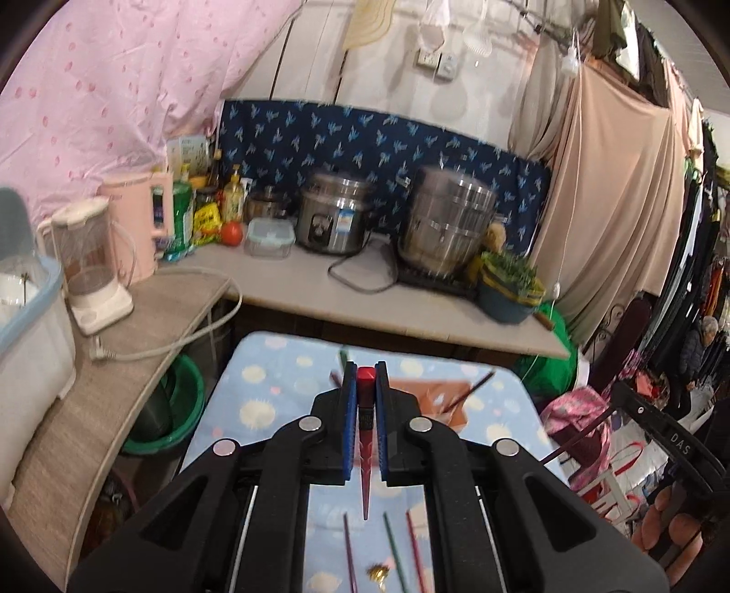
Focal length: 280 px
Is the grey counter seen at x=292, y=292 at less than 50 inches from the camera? Yes.
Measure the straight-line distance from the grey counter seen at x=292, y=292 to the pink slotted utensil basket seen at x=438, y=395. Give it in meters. 0.449 meters.
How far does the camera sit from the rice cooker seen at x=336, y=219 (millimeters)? 850 millimeters.
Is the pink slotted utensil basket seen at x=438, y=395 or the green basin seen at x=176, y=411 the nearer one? The pink slotted utensil basket.
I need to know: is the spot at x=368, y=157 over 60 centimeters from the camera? Yes.
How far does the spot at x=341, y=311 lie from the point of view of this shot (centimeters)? 68.0 centimeters.
